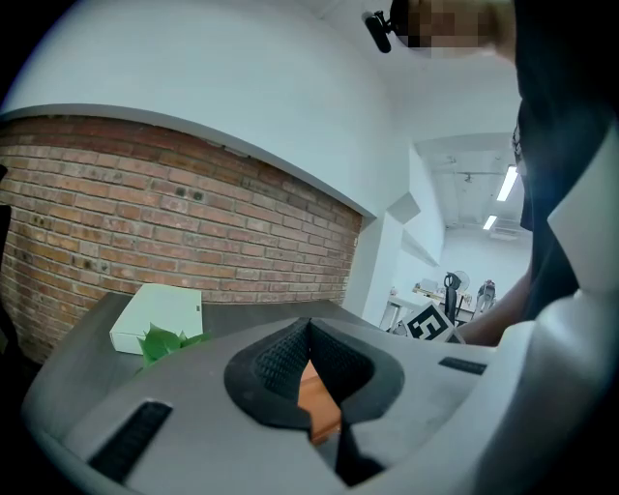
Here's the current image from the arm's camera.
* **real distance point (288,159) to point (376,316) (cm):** 135.8
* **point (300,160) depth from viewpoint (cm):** 59.4
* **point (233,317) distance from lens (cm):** 52.8
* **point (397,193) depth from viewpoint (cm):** 93.4
